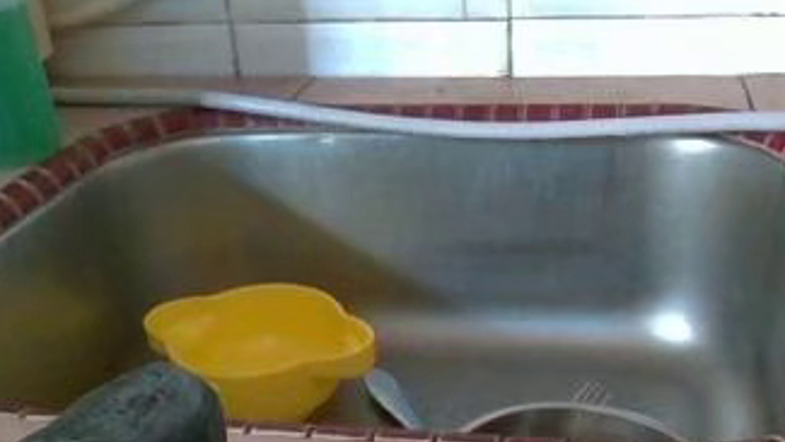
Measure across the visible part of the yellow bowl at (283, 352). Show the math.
Real size: about 12.9 cm
Endpoints: (158, 352), (373, 352)
Size in pixels = 373 - 158 = 215 px
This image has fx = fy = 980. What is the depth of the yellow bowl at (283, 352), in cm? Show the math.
Depth = focal length * real size / size in pixels = 980 * 12.9 / 215 = 58.8 cm
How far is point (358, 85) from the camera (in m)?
0.640
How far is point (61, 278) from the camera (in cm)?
52.4
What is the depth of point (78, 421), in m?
0.081
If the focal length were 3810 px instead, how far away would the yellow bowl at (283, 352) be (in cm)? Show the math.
Depth = focal length * real size / size in pixels = 3810 * 12.9 / 215 = 228.6 cm
